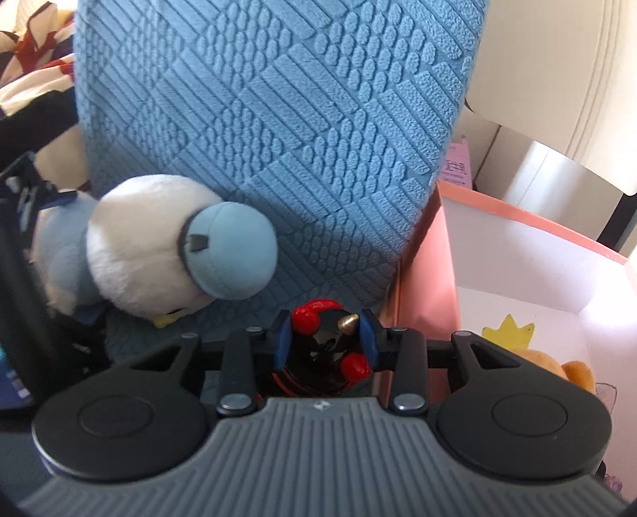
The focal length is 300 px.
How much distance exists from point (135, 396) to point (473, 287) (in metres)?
0.321

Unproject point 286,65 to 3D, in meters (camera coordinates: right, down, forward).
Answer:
(-0.025, -0.124, 0.172)

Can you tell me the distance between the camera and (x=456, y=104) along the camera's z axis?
0.156 meters

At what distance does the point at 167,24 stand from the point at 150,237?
0.578ft

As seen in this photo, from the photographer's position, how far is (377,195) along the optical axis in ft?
0.683

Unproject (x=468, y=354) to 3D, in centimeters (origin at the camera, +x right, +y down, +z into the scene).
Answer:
(4.2, 3.1, 7.3)

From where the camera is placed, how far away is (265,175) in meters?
0.222

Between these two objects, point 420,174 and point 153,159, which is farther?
point 153,159

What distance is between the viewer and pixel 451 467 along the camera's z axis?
0.037m

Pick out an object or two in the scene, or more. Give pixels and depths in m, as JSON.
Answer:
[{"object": "pink-edged toy box", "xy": [518, 254], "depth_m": 0.255}, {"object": "black-and-red figurine", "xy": [326, 350], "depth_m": 0.123}, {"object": "sofa cushion", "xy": [278, 139], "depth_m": 0.203}]

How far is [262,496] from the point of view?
0.033 metres

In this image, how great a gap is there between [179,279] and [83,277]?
84mm

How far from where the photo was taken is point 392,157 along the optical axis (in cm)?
18.8

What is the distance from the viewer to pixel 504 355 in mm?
70

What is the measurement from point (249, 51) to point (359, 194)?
0.134 metres

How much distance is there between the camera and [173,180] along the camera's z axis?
181 millimetres

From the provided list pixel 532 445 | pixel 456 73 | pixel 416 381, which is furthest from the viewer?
pixel 456 73

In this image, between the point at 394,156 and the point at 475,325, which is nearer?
the point at 394,156
